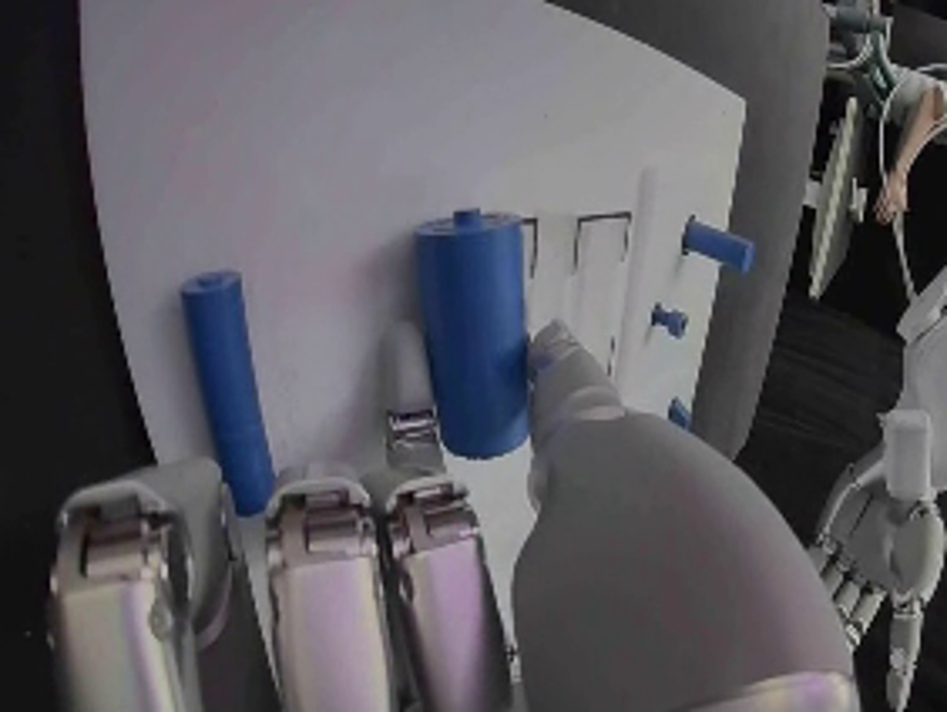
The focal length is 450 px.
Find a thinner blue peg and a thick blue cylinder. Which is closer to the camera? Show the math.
Thinner blue peg: at (226, 381), depth ≈ 8.9 cm
Thick blue cylinder: at (475, 327), depth ≈ 12.9 cm
Compare the depths: 8.9 < 12.9
Answer: thinner blue peg
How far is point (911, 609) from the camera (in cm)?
25.7
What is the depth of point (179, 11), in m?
0.07
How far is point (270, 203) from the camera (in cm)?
9.8
